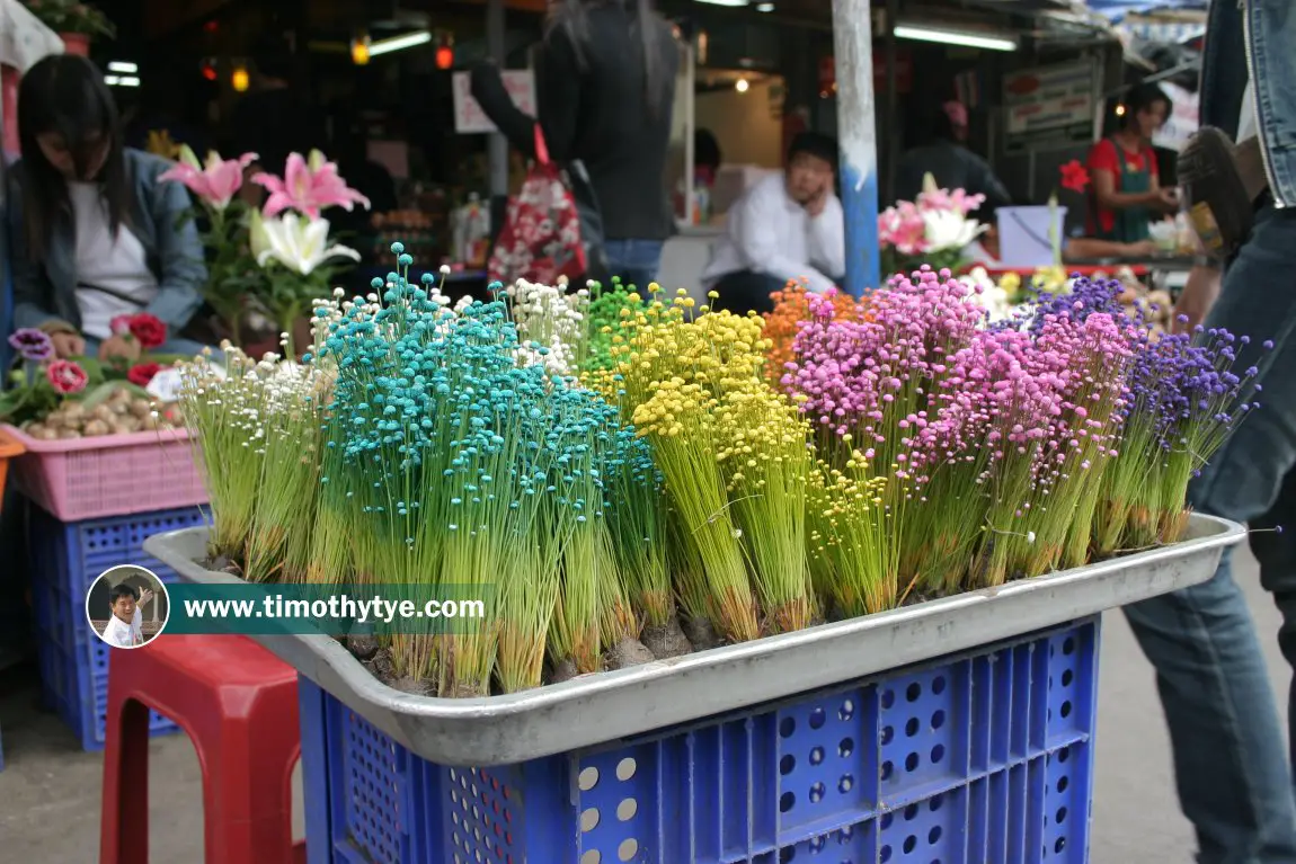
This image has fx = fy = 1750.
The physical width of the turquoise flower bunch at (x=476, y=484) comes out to 0.19 m.
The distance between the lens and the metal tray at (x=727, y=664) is 1.10 m.
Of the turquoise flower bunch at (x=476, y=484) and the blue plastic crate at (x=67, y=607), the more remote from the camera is the blue plastic crate.
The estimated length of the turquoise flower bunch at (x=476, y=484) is 0.29 m.
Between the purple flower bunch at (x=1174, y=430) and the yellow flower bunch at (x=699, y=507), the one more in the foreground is the yellow flower bunch.
